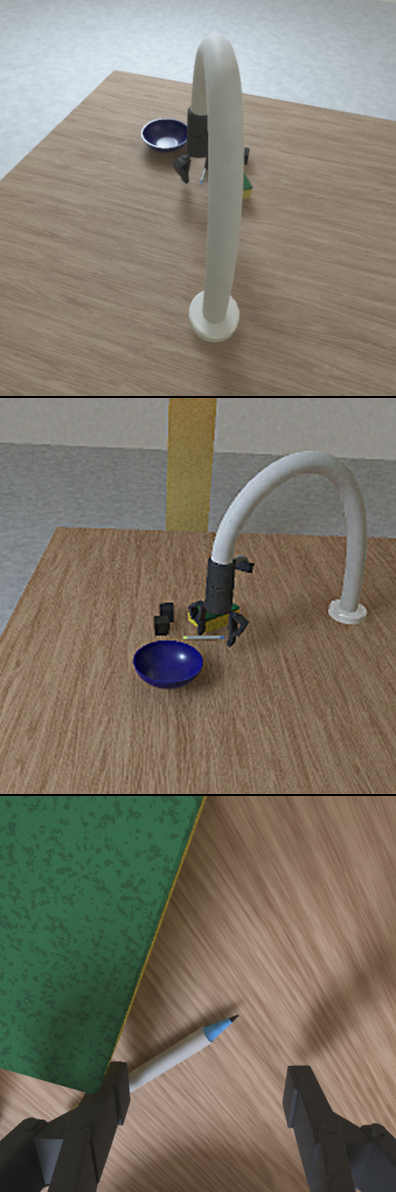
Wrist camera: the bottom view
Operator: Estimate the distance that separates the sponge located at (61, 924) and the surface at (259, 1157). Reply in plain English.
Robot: A string stretched from the sponge located at (61, 924) to the surface at (259, 1157) would measure 15.5 centimetres.
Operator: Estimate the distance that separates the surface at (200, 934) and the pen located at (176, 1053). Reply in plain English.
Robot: A string stretched from the surface at (200, 934) to the pen located at (176, 1053) would measure 5.1 centimetres.
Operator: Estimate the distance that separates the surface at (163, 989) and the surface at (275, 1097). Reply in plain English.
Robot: A string stretched from the surface at (163, 989) to the surface at (275, 1097) would measure 7.6 centimetres.
